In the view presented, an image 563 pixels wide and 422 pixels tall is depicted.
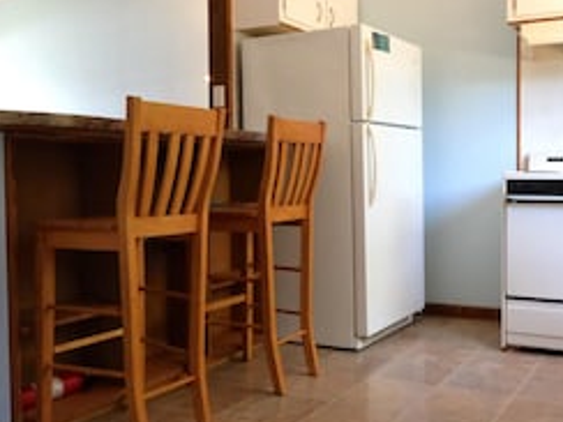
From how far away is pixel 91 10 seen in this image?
6030 millimetres

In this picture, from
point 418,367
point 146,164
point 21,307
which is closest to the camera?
point 146,164

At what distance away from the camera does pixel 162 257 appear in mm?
2946

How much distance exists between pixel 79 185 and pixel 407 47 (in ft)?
6.01

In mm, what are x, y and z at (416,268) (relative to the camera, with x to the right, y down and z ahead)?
(792, 329, 3595)

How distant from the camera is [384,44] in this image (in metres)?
3.19

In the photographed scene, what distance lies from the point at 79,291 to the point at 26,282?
0.31 m

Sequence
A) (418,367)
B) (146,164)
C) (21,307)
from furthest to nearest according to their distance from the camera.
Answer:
1. (418,367)
2. (21,307)
3. (146,164)

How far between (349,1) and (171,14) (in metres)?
1.95

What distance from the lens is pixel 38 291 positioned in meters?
2.20

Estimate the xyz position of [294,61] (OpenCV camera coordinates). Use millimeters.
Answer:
(86, -769, 3272)

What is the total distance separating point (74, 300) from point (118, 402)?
42 centimetres

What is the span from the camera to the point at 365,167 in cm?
308

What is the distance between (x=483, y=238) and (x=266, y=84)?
1579 millimetres

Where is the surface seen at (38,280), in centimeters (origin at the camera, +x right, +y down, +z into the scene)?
(-75, 22, 219)

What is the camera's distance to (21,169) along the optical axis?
2.40 m

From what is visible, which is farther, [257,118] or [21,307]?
[257,118]

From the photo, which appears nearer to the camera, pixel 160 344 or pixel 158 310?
pixel 160 344

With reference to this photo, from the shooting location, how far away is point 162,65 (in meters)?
5.52

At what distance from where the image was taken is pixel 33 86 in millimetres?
6584

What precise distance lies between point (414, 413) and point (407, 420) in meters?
0.07

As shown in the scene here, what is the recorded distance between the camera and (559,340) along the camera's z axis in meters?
2.90

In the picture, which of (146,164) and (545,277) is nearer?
(146,164)
